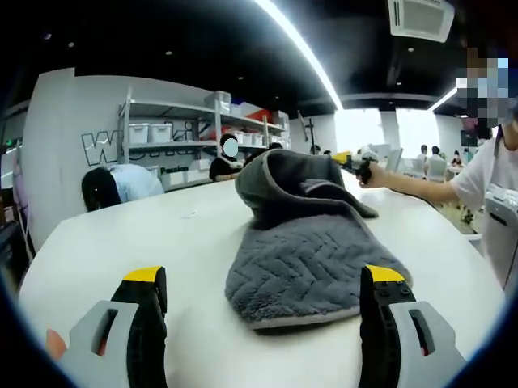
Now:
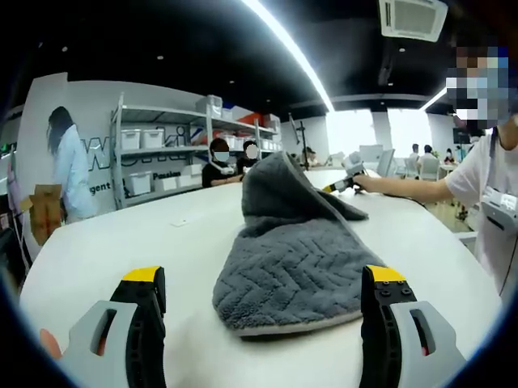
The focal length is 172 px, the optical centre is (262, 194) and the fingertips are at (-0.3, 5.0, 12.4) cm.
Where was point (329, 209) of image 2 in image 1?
[339, 203]
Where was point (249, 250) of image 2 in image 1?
[262, 241]
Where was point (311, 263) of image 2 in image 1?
[325, 255]
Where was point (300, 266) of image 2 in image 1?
[315, 257]
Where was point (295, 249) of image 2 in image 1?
[309, 240]
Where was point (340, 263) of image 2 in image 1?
[352, 256]
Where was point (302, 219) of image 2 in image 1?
[313, 212]
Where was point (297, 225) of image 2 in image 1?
[309, 218]
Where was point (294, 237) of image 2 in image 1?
[307, 228]
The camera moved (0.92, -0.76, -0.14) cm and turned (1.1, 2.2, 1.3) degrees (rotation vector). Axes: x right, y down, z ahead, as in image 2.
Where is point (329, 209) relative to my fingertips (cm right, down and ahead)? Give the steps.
Same point in image 1: (339, 203)
Lens distortion: small
Corrected for the turn = (339, 203) rotated by (-1.1, -2.2, -1.3) degrees = (331, 204)
Shift in y = 204 - 209 = -5 px, too small to triangulate
Depth ≈ 26.0 cm
Right of the camera ≈ 10.7 cm
Down from the camera ≈ 2.5 cm
Offset = (right, down, depth) - fingertips = (10.7, 2.5, 26.0) - (-0.3, 5.0, 12.4) = (11.0, -2.5, 13.6) cm
Between the fingers? no
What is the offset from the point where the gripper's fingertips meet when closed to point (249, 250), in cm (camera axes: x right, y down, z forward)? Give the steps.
Same point in image 1: (262, 241)
Lens distortion: small
Corrected for the turn = (262, 241) rotated by (-1.1, -2.2, -1.3) degrees = (256, 245)
Shift in x = 256 - 249 = 7 px, too small to triangulate
Depth ≈ 17.6 cm
Right of the camera ≈ -1.3 cm
Down from the camera ≈ 6.0 cm
Offset = (right, down, depth) - fingertips = (-1.3, 6.0, 17.6) - (-0.3, 5.0, 12.4) = (-1.0, 1.0, 5.2) cm
Between the fingers? no
